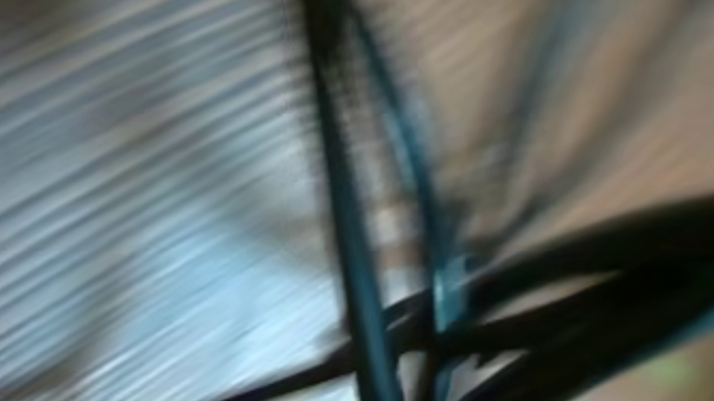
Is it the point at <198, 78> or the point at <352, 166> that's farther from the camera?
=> point at <352, 166>
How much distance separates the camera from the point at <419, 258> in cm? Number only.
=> 17.8
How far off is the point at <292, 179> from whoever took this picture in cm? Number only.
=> 15.1
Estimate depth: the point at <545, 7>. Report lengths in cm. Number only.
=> 16.3
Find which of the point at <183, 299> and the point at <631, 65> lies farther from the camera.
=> point at <631, 65>
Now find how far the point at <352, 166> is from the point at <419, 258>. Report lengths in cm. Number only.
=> 3.5
